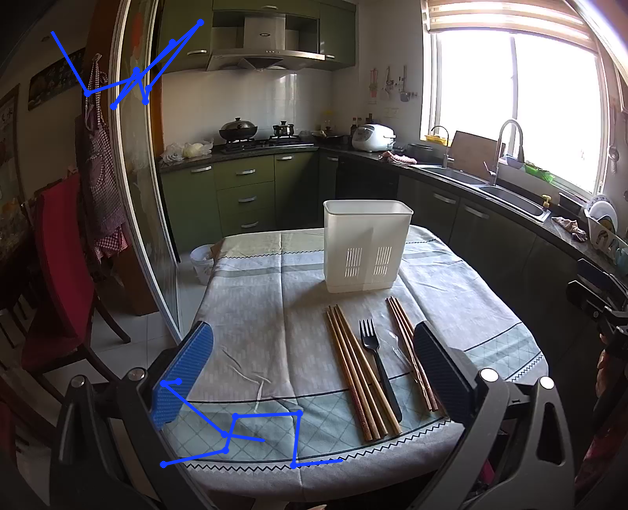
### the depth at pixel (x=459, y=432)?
roughly 20.0 centimeters

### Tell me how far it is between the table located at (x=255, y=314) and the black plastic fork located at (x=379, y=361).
roughly 21.5 centimeters

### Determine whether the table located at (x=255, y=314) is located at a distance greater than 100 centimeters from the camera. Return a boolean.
false

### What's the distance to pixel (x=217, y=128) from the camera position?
roughly 186.7 centimeters

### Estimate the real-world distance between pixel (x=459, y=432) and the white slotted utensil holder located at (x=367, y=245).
roughly 32.0 centimeters

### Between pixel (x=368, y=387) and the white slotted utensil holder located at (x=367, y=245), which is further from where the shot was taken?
the white slotted utensil holder located at (x=367, y=245)

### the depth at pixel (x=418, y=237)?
roughly 64.4 centimeters

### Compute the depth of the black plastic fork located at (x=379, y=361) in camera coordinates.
roughly 31.0 centimeters

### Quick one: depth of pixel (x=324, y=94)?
roughly 215.0 centimeters

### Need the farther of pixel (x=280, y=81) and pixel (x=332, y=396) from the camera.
pixel (x=280, y=81)

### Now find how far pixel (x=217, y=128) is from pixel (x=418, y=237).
roughly 202.9 centimeters

